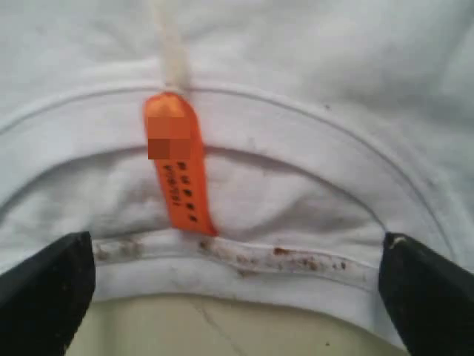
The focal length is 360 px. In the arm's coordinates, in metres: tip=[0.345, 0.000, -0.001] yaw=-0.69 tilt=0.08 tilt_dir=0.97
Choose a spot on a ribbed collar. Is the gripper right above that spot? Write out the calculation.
Ribbed collar: at (244, 259)
Going straight down, the gripper lands at: (240, 242)
Error right in the image ~ 0.001 m
Error up in the image ~ -0.007 m
Image right, in the arm's axes = (cos(yaw), sin(yaw)) = (cos(-0.69), sin(-0.69)) = (0.771, -0.637)
Image up, in the arm's axes = (-sin(yaw), cos(yaw)) = (0.637, 0.771)
Move = error right * image right + error up * image up = 0.001 * (0.771, -0.637) + (-0.007) * (0.637, 0.771) = (-0.004, -0.006) m
Target = tip + move = (0.345, 0.000) + (-0.004, -0.006) = (0.341, -0.006) m
Length of the move = sqrt((-0.004)**2 + (-0.006)**2) = 0.007 m
Lined up (within 0.02 m)? 0.007 < 0.02, so yes
